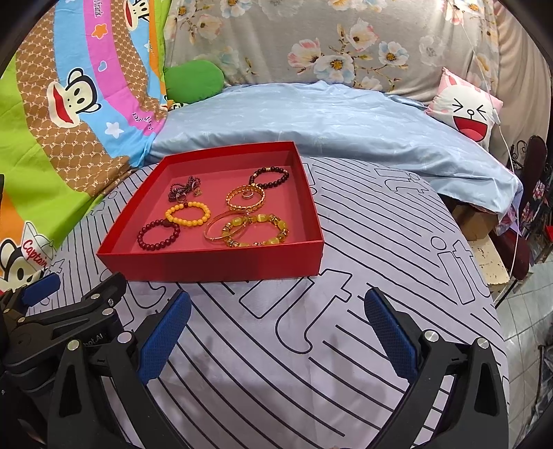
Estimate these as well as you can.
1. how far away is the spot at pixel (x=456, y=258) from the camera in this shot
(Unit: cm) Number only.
20
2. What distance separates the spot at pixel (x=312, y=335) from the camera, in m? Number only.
0.17
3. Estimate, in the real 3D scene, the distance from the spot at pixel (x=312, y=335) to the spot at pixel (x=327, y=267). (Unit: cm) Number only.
7
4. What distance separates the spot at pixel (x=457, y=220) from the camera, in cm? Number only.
46
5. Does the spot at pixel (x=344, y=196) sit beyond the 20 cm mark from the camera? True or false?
True
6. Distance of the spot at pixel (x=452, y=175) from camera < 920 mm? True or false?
True
